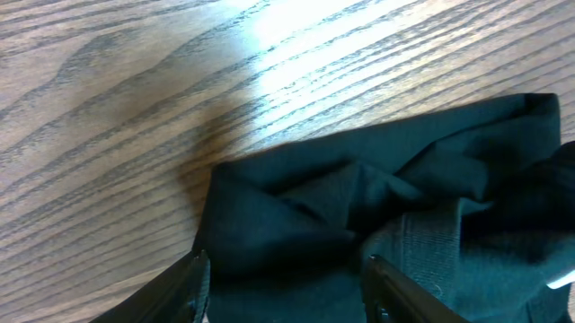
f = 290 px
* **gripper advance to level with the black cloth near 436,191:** 0.076 m.
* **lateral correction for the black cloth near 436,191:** Right.
